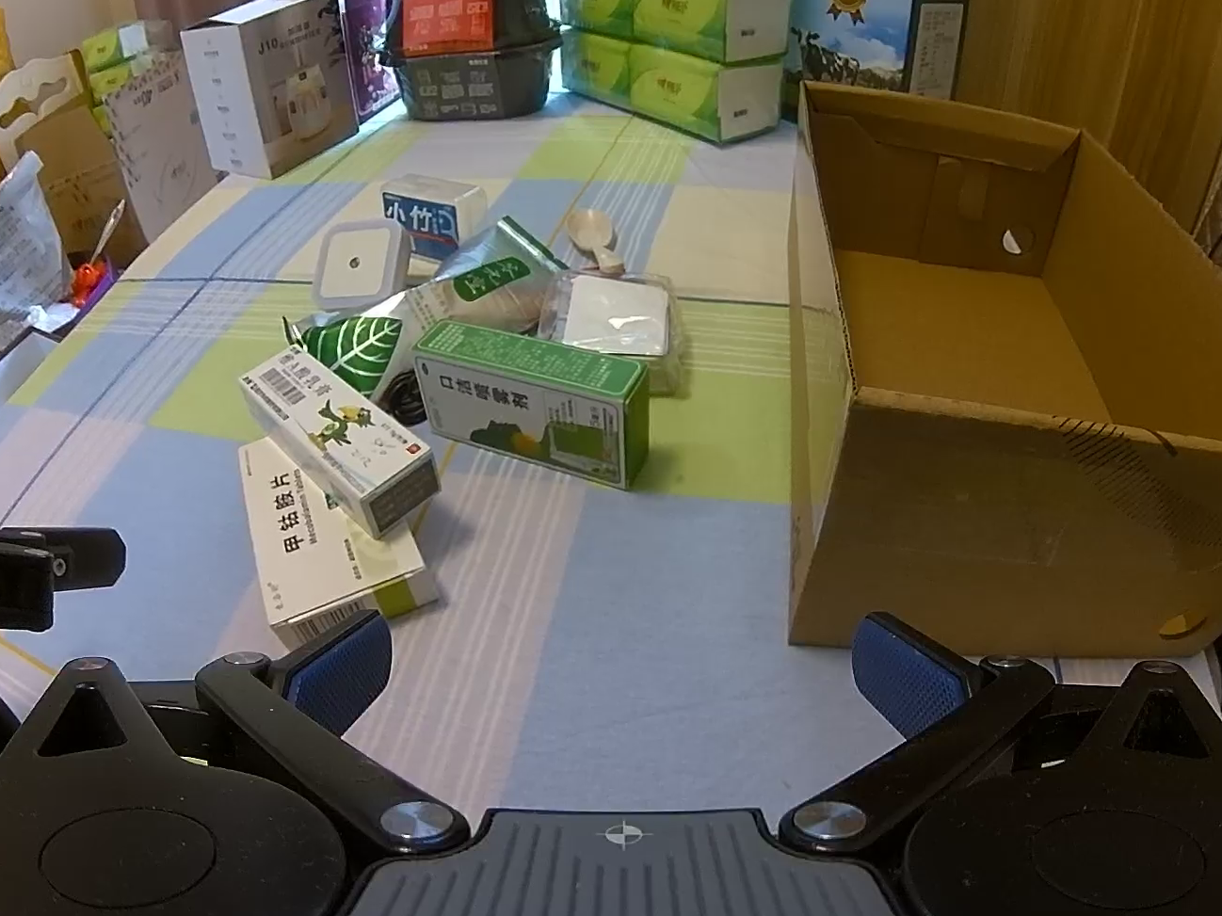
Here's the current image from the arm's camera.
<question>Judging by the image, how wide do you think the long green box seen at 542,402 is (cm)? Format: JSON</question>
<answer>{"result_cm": 6.1}</answer>
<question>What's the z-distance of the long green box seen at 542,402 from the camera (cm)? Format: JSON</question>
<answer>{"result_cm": 32.1}</answer>
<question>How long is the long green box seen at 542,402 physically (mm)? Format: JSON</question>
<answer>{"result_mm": 118}</answer>
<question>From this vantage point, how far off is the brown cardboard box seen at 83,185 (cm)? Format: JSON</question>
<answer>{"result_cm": 97.7}</answer>
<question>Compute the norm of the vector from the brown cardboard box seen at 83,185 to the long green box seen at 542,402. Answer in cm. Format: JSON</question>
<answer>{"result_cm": 127.3}</answer>
